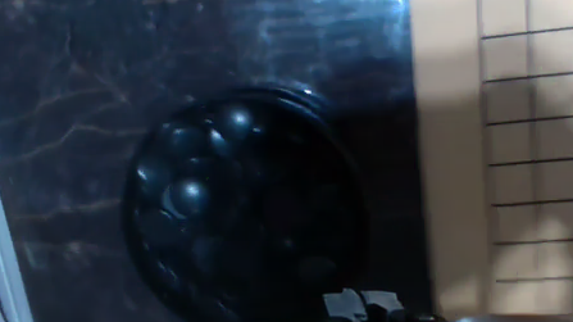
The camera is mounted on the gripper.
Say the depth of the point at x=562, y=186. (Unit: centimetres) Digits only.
32.0
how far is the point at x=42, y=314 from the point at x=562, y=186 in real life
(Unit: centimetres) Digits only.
32.4
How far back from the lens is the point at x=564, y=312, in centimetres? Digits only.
33.3
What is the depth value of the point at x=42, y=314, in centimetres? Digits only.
37.3
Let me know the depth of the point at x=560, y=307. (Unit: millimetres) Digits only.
333
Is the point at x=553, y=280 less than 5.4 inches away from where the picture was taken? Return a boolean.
false
